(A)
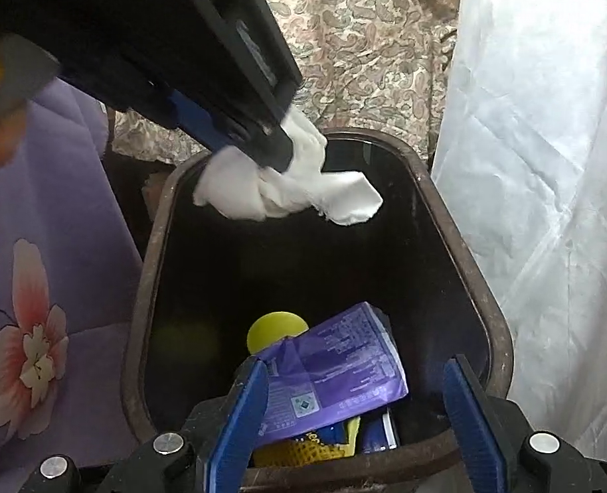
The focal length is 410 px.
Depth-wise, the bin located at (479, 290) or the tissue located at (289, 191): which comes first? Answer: The tissue is the nearer one.
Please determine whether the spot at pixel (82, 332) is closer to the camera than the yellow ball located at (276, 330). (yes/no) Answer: Yes
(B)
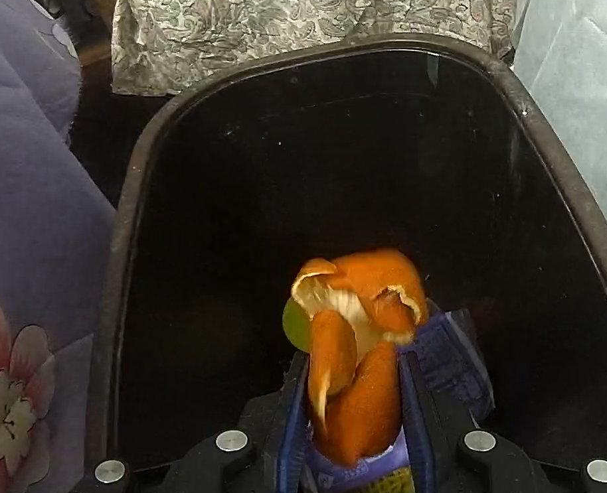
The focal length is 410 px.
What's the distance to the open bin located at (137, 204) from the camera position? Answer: 7.4 inches.
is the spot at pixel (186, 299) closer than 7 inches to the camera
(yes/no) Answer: No
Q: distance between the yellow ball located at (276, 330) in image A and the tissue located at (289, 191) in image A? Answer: About 11.1 inches.
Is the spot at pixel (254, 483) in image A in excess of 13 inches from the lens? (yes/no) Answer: No
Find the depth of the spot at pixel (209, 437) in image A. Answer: It's 3.2 inches away.
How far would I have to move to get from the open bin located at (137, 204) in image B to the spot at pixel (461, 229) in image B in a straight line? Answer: Best guess: 8.8 inches.
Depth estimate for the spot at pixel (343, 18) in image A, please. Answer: Its depth is about 22.9 inches.
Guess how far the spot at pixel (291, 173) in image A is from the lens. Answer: Roughly 7.1 inches from the viewpoint.
